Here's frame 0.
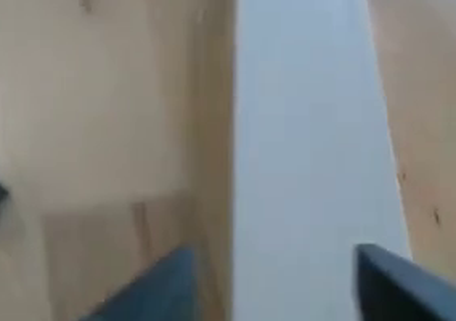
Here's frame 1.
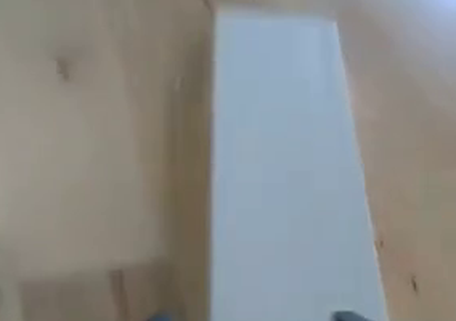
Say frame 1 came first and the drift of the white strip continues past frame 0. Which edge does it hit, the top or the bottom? the top
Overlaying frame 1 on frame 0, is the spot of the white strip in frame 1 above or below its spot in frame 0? below
